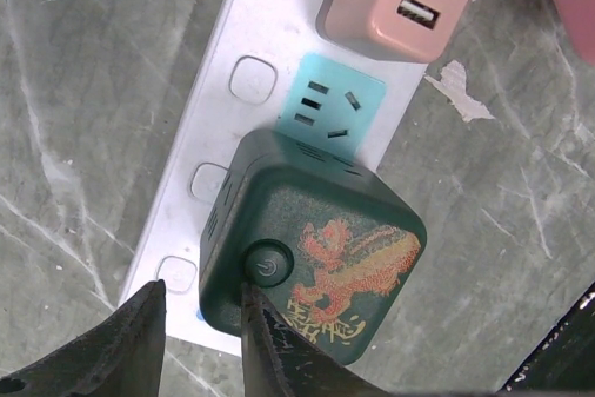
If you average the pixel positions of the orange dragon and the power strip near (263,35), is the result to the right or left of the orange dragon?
left
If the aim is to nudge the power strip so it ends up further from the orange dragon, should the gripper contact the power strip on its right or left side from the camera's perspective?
right
